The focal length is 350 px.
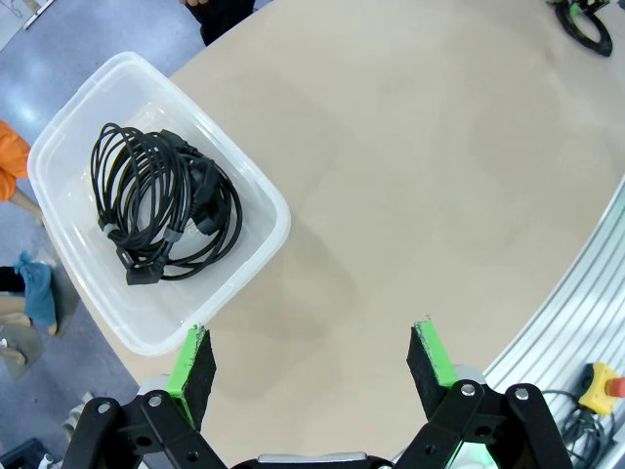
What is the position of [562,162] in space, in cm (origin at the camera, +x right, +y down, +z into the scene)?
(35.8, -11.1, 40.4)

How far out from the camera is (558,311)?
0.511 metres

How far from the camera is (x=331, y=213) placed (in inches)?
16.52

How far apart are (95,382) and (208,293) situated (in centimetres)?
137.6

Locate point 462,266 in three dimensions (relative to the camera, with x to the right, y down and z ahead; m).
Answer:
(0.181, 0.030, 0.398)

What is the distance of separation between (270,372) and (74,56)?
7.581ft

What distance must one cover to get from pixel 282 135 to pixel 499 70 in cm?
33.8

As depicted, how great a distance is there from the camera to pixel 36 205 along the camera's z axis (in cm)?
131.1

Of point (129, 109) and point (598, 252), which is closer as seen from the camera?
point (129, 109)

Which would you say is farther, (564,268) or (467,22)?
(467,22)

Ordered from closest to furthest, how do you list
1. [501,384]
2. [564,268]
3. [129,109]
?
1. [564,268]
2. [129,109]
3. [501,384]

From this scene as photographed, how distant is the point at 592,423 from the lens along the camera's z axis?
0.441 meters

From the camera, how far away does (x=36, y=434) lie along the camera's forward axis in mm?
1300

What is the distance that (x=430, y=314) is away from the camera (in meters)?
0.392

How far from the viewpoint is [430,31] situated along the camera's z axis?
0.450m

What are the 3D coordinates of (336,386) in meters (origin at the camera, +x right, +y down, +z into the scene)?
(0.029, 0.169, 0.389)

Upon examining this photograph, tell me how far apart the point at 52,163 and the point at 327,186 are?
0.373m

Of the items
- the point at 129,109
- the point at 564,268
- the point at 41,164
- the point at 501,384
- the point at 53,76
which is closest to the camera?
the point at 41,164

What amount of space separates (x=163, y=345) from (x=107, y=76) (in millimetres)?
334

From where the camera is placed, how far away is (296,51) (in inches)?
18.12

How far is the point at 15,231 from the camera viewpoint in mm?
1477

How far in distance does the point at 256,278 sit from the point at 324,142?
189 millimetres

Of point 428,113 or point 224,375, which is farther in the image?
point 428,113
